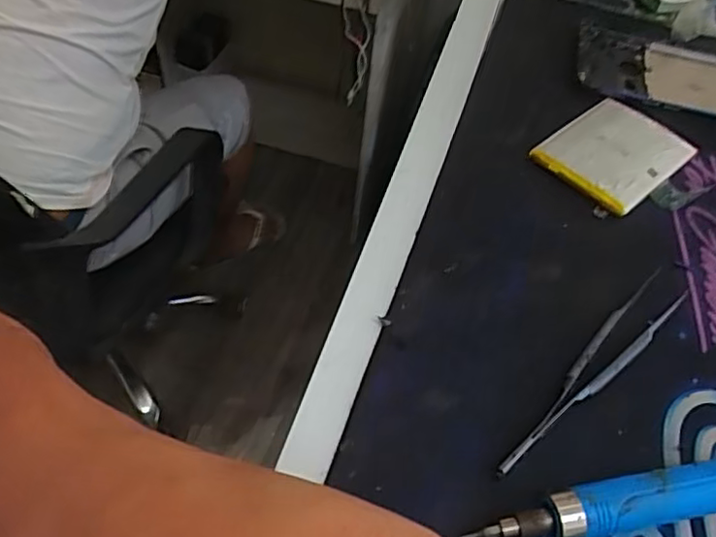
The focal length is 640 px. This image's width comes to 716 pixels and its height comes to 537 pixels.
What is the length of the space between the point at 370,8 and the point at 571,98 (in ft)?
2.708

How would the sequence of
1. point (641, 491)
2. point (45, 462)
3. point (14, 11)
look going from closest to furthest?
point (45, 462), point (641, 491), point (14, 11)

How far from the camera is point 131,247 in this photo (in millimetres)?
1015

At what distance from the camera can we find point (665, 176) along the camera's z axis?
35.5 cm

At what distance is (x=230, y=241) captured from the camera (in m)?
1.655

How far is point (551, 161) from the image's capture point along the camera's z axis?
1.152 ft

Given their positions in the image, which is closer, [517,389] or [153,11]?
[517,389]

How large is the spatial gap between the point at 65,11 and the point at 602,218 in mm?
793

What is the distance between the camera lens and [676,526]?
9.27 inches

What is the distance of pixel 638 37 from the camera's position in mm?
443

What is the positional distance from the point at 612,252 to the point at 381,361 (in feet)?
0.438

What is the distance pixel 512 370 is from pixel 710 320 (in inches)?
4.25

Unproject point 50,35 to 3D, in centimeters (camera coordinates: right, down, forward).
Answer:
(-40.4, -30.7, 83.9)

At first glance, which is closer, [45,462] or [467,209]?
[45,462]

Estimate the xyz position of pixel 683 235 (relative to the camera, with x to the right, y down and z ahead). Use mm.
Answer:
(170, -18, 334)

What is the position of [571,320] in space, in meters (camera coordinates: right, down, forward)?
(0.096, 0.023, 0.286)

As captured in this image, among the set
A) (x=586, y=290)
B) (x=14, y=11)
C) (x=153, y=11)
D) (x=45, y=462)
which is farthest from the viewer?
(x=153, y=11)

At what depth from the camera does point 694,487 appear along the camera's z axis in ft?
0.762

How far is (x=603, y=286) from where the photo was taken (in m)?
0.301

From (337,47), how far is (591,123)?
976 mm

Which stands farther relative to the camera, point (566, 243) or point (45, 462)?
point (566, 243)

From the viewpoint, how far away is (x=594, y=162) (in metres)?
0.352

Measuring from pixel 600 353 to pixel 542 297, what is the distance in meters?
0.035
